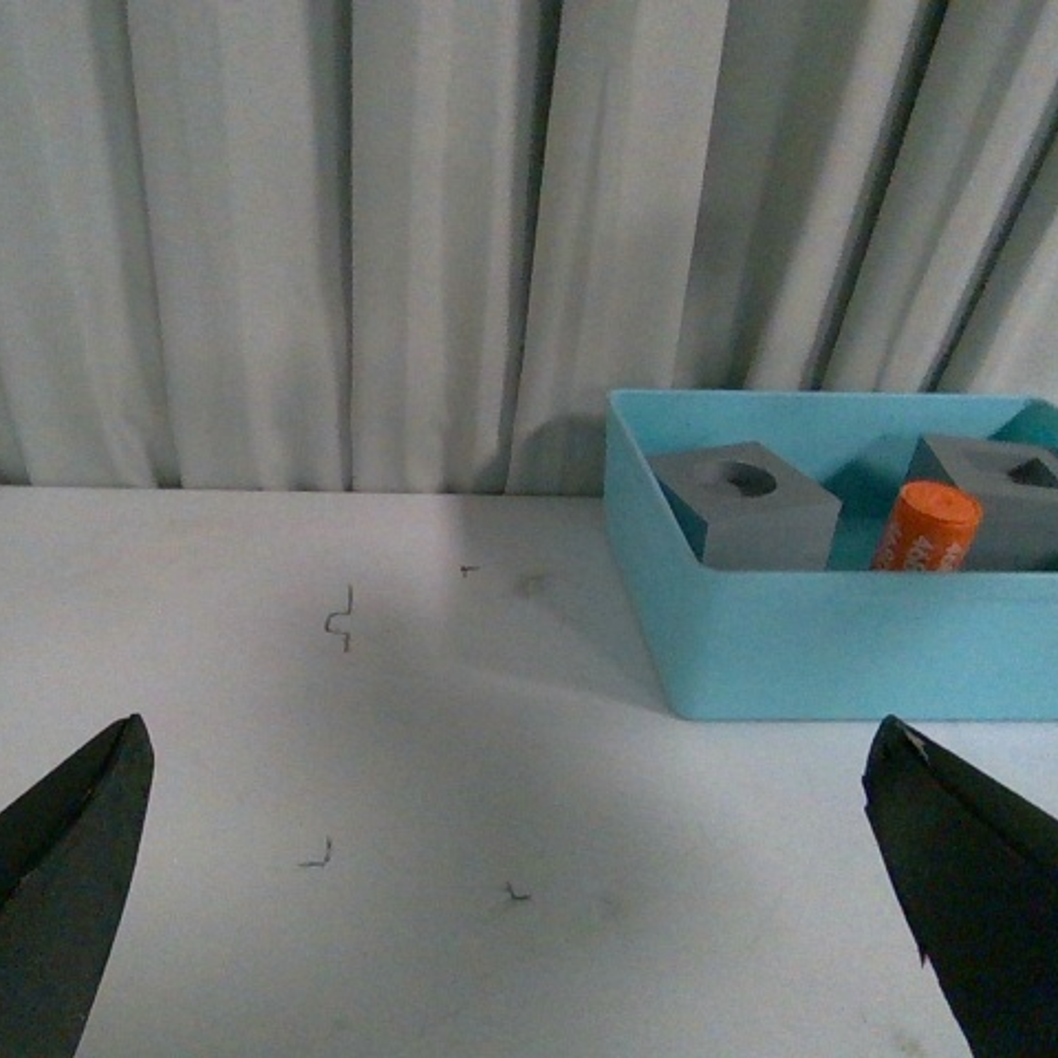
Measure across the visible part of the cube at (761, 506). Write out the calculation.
Actual span ≈ 9.5 cm
Opposite edges: (673, 506), (838, 506)
Span in pixels = 838 − 673 = 165 px
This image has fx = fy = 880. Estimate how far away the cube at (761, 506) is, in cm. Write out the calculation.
Depth = focal length × actual span / span in pixels = 880 × 9.5 / 165 = 50.7 cm
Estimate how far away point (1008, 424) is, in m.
0.629
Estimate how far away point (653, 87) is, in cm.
51.8
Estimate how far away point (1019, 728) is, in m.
0.483
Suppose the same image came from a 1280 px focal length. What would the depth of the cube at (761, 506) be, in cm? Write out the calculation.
Depth = focal length × actual span / span in pixels = 1280 × 9.5 / 165 = 73.7 cm
